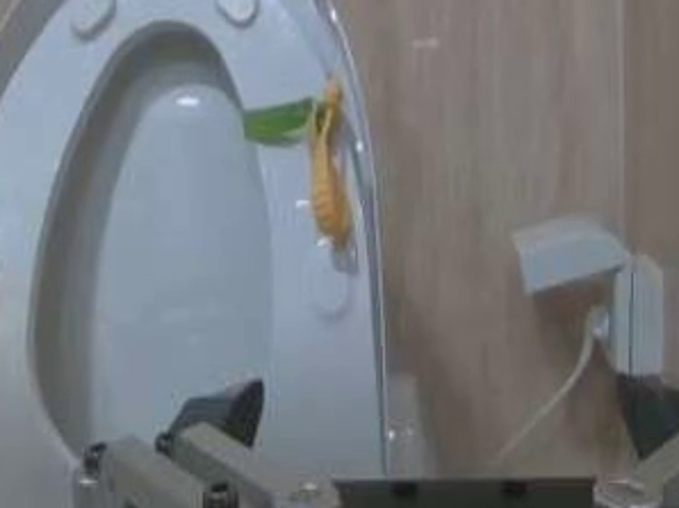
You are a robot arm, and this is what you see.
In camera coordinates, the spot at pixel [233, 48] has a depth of 0.656 m.
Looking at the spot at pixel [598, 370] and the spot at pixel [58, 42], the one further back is the spot at pixel [598, 370].
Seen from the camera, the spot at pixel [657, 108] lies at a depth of 0.796 m.
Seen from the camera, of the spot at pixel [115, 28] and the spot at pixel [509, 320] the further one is the spot at pixel [509, 320].
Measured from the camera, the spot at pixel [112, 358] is 0.696 m away.
